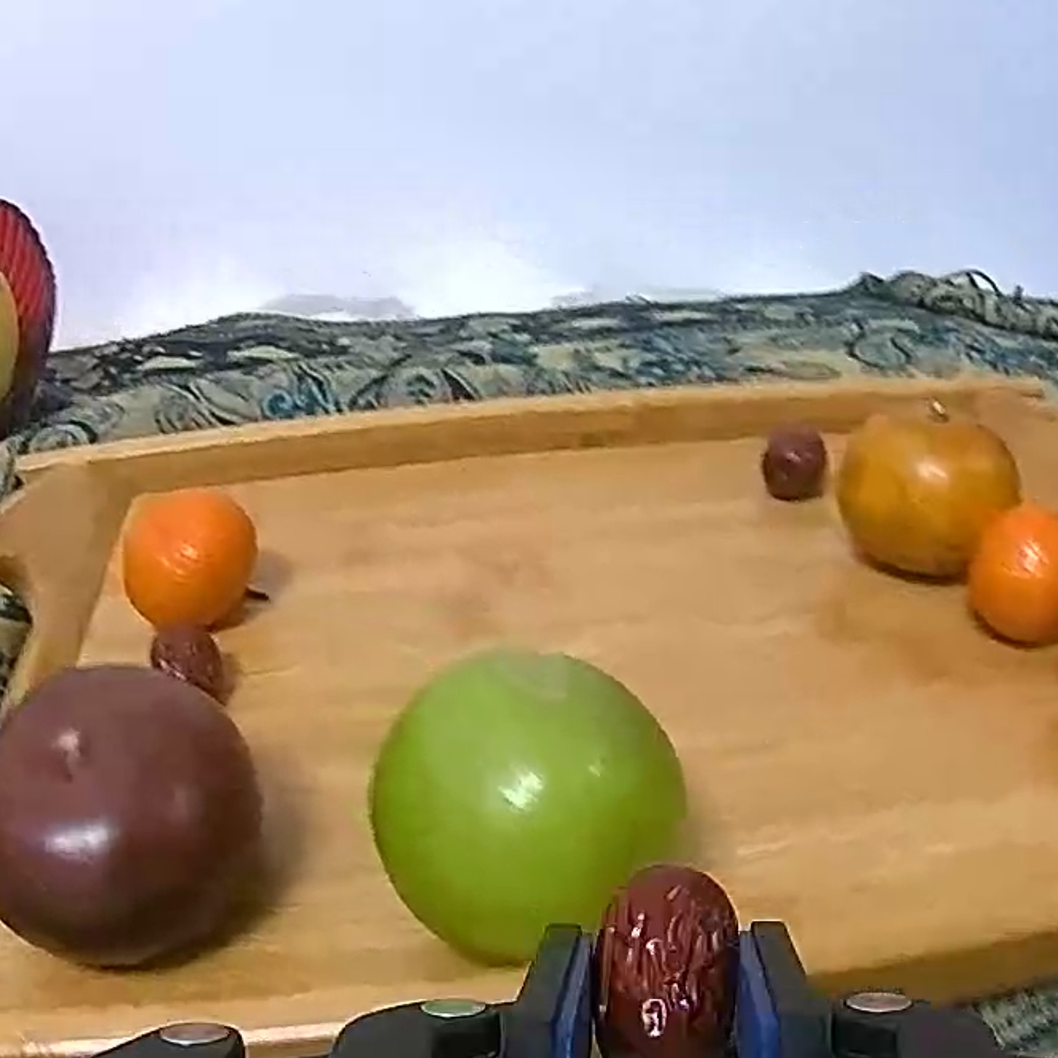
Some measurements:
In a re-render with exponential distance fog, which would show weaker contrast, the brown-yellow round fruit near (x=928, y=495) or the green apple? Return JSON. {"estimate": "the brown-yellow round fruit"}
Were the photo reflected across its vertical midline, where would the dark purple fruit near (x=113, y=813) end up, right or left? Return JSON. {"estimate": "right"}
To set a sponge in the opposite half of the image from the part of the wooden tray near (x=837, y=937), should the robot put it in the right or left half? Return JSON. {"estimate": "left"}
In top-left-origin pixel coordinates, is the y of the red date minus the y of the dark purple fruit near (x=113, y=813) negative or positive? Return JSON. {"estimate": "positive"}
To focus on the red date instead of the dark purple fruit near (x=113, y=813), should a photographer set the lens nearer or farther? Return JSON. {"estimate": "nearer"}
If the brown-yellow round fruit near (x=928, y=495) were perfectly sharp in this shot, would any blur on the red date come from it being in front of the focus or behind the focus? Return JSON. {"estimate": "in front of the focus"}
